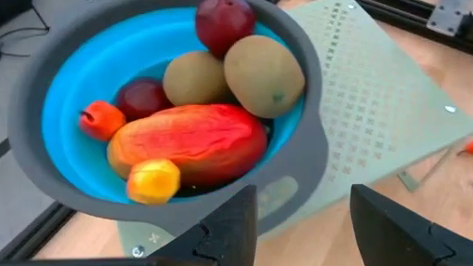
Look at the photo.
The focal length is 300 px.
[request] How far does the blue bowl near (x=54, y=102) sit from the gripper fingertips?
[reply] approx 20.1 cm
